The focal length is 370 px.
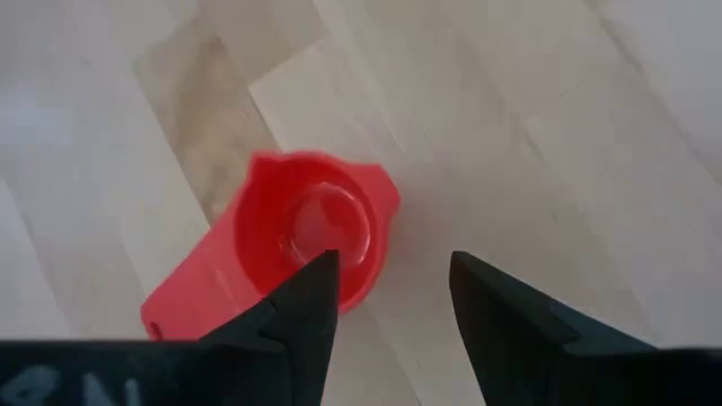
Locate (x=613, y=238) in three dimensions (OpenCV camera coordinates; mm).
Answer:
(97, 13, 138)

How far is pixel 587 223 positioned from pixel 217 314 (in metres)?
0.139

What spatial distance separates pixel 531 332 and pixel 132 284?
180 mm

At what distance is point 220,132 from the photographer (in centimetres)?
17.0

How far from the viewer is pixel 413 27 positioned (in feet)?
0.508

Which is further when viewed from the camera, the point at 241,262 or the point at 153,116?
the point at 153,116

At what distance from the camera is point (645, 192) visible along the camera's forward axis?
13.6 centimetres

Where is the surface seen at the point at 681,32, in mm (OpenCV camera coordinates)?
(120, -64, 135)

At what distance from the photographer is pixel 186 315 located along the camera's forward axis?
0.122 metres

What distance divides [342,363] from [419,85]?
12.4 cm

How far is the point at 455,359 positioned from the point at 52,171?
216mm

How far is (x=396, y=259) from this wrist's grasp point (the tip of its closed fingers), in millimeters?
46

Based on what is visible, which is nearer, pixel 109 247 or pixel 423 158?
pixel 423 158

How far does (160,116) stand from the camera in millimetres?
176

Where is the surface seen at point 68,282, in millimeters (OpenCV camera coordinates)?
(-146, 39, 182)

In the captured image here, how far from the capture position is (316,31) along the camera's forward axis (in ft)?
0.536

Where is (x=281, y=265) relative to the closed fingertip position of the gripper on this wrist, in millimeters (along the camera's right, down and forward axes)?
(-37, 3, 19)

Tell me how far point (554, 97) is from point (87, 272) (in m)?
0.229

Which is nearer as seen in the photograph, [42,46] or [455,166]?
[455,166]

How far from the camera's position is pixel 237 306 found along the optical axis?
0.117m

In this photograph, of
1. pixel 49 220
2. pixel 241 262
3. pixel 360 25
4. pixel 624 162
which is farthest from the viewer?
pixel 49 220

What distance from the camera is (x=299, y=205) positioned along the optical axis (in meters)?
0.134

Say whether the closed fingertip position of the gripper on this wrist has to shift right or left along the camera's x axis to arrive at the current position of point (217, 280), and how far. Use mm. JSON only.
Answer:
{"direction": "left", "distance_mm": 57}

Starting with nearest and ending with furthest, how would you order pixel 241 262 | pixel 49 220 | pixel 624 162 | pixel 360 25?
pixel 241 262, pixel 624 162, pixel 360 25, pixel 49 220

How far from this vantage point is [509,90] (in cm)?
14.7

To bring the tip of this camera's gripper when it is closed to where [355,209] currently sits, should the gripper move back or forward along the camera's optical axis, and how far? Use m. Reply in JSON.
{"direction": "forward", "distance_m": 0.024}

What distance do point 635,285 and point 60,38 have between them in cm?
28.8
